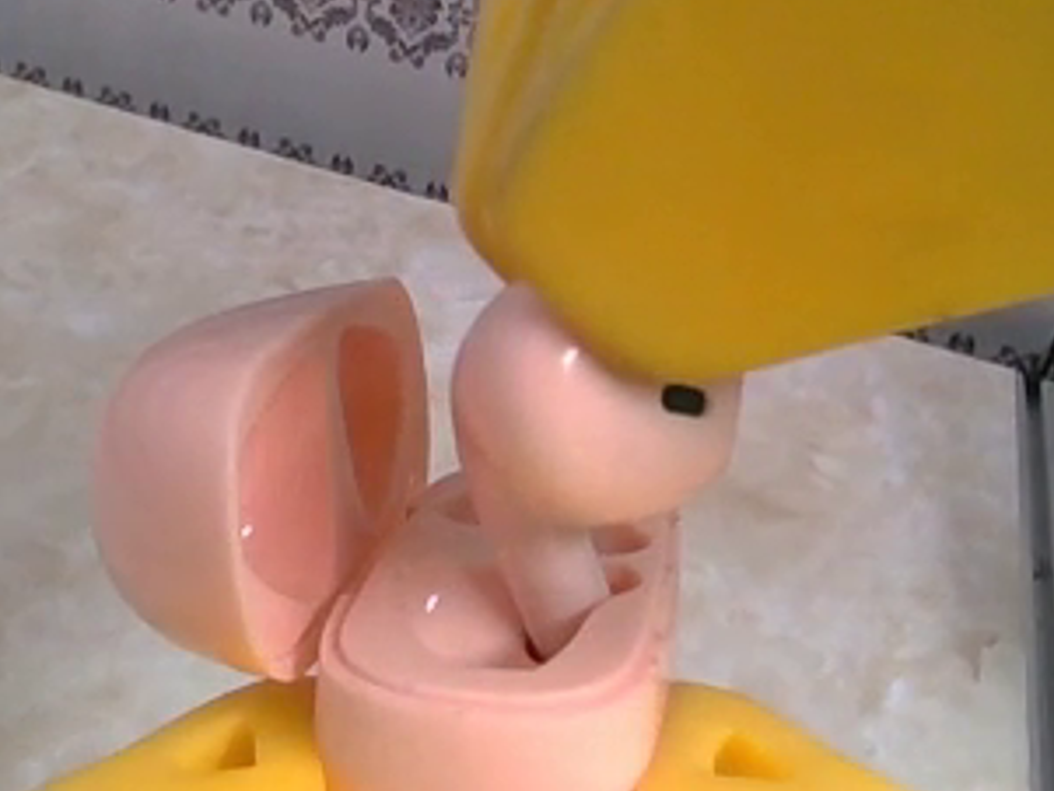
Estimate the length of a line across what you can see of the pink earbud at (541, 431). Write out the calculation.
True size ≈ 1.4 cm
Endpoints: (460, 356), (638, 519)
Size in the image = sqrt((638 - 460)^2 + (519 - 356)^2) = 241 px
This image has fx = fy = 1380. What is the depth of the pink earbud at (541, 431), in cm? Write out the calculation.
Depth = focal length * true size / size in the image = 1380 * 1.4 / 241 = 8.0 cm
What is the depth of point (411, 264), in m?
0.647
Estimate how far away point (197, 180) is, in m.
0.688
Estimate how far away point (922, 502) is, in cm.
54.4
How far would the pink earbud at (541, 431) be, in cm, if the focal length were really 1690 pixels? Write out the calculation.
Depth = focal length * true size / size in the image = 1690 * 1.4 / 241 = 9.8 cm
